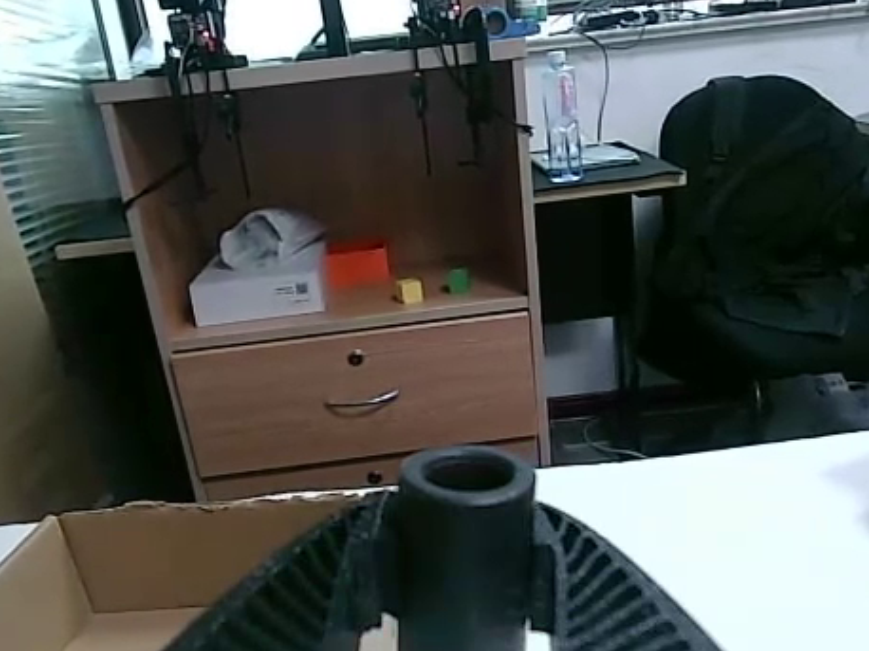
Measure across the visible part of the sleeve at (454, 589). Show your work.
Physical size ~ 2.2 cm
Endpoints: (382, 589), (532, 589)
Size in pixels = 532 - 382 = 150 px
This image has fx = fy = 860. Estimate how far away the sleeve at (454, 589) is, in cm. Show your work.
Depth = focal length * physical size / size in pixels = 860 * 2.2 / 150 = 12.6 cm
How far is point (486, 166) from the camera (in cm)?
109.8
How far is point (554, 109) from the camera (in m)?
1.307
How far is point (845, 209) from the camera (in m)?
1.377
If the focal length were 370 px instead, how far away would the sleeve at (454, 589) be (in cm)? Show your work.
Depth = focal length * physical size / size in pixels = 370 * 2.2 / 150 = 5.4 cm
